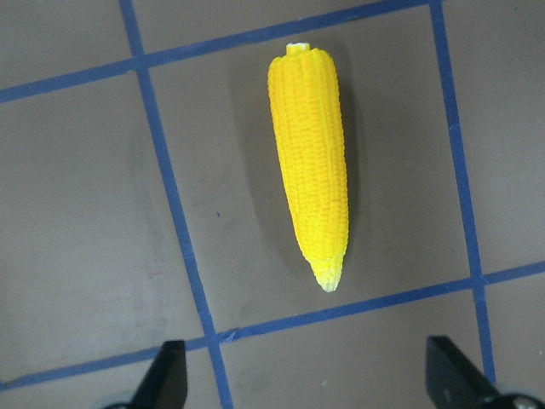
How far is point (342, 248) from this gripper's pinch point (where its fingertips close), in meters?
0.147

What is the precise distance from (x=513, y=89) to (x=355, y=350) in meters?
0.256

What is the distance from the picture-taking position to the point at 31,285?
13.19 inches

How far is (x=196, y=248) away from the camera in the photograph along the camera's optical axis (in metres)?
0.334

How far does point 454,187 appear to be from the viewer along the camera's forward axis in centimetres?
33.1

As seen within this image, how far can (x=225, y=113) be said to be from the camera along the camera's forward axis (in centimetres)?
31.6

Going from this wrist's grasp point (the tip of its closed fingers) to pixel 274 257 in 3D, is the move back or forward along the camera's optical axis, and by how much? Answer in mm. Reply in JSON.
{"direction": "forward", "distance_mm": 177}

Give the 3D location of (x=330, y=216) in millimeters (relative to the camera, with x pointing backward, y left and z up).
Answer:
(-289, -42, -8)

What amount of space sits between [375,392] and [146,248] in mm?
242

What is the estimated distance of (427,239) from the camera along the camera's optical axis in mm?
338

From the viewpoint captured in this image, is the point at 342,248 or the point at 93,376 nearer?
the point at 342,248

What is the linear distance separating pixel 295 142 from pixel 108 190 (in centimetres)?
16.0

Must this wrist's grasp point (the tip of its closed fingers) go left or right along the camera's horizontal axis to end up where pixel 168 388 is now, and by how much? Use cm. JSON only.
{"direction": "left", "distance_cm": 4.5}

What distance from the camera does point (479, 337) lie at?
0.354 metres

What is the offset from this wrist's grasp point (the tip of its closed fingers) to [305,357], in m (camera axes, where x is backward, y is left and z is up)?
(-0.192, -0.016, -0.077)

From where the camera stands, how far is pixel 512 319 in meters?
0.352

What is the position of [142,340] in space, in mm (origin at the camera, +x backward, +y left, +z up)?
(-346, 115, -118)

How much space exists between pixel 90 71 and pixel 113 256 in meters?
0.151

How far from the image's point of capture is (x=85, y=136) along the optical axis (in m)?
0.316

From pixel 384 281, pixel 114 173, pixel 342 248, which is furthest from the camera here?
pixel 384 281

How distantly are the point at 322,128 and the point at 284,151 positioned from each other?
0.102 ft

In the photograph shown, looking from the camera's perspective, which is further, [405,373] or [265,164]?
[405,373]

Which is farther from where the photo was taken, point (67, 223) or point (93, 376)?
point (93, 376)

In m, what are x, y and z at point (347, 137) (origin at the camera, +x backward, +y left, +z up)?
(-0.322, -0.060, 0.056)

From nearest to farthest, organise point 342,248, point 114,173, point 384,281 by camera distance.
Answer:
1. point 342,248
2. point 114,173
3. point 384,281

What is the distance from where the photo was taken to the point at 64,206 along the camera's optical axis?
0.325 metres

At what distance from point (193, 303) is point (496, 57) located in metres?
0.321
